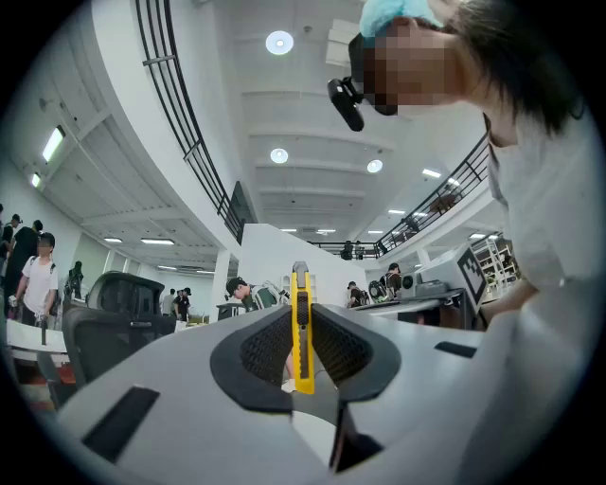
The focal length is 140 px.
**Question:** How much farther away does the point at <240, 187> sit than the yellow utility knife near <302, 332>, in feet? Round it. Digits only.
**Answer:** 14

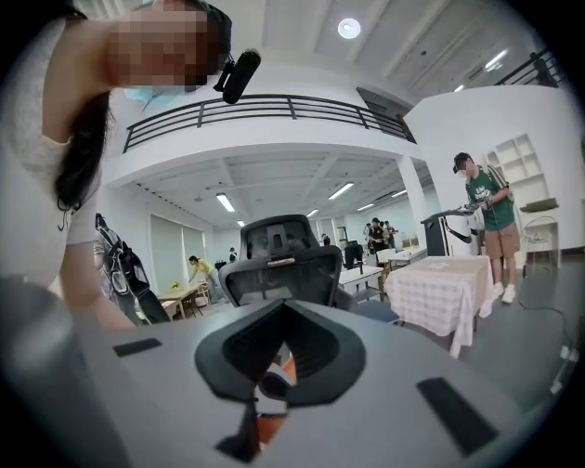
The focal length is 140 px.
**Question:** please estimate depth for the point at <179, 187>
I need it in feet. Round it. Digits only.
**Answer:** 8

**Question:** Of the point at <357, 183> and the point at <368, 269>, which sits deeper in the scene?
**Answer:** point at <357, 183>

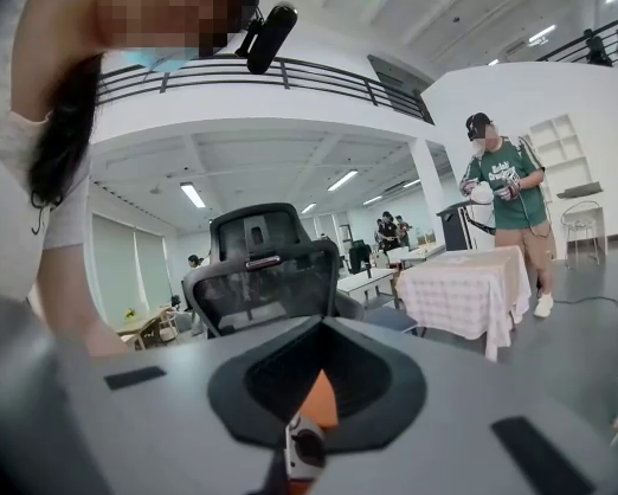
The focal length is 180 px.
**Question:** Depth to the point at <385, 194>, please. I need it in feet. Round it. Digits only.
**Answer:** 14

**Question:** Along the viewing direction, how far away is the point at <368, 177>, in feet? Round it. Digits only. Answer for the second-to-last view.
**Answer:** 11

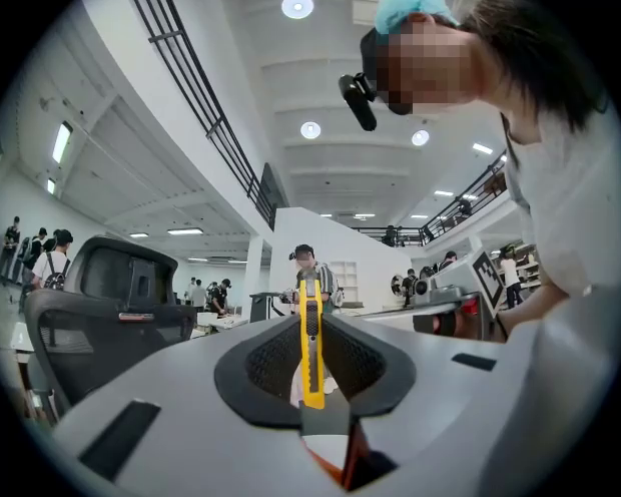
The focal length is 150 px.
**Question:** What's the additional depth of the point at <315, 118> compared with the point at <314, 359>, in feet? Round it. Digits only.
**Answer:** 11

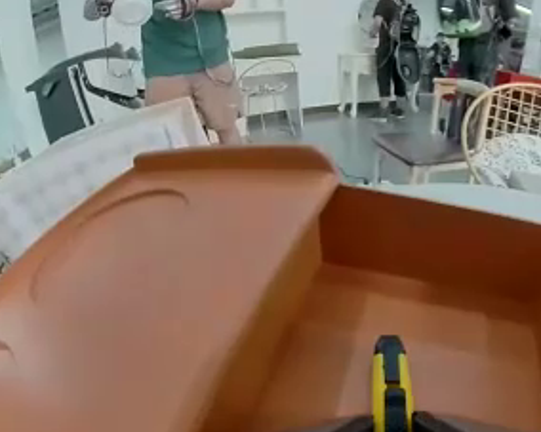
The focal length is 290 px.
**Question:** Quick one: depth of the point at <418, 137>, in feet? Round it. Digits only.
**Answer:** 4

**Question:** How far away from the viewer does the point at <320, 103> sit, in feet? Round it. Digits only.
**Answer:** 11

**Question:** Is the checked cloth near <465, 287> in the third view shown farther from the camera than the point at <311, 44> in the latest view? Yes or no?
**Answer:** No

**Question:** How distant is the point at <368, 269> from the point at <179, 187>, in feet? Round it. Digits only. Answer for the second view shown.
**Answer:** 12

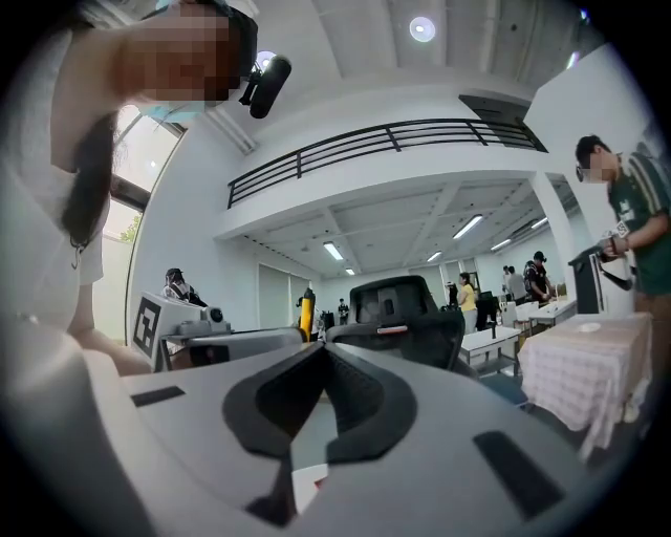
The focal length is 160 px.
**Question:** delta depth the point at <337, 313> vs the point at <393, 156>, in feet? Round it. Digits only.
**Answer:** 10

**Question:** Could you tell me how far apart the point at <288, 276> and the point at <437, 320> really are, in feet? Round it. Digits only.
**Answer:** 14

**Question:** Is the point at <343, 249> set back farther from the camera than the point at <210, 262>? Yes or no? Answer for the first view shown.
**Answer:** Yes

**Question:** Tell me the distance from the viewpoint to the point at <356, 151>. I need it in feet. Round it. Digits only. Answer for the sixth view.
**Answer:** 7

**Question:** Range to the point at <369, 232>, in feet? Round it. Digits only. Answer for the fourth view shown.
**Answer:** 19

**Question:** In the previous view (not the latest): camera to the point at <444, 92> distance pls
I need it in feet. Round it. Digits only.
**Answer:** 4

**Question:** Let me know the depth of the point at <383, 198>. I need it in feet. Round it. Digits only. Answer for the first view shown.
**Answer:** 18

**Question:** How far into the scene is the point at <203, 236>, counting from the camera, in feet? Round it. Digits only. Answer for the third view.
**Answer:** 13

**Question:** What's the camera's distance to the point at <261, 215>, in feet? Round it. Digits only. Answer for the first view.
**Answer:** 20

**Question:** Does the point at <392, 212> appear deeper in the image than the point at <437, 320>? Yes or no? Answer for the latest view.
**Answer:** Yes

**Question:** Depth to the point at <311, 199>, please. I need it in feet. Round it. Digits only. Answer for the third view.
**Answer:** 14

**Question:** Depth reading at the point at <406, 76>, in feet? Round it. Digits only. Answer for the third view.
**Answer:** 9

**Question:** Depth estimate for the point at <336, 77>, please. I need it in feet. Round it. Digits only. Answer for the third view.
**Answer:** 7

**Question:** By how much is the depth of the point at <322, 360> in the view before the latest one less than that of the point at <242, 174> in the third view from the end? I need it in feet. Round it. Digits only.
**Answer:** 9

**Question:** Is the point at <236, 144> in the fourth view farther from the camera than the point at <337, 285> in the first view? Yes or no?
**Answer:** No

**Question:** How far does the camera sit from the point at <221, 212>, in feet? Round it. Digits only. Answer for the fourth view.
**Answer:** 9

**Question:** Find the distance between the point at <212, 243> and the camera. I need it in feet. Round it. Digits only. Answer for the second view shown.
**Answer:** 13

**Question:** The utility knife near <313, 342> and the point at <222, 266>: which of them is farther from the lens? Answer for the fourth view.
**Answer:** point at <222, 266>

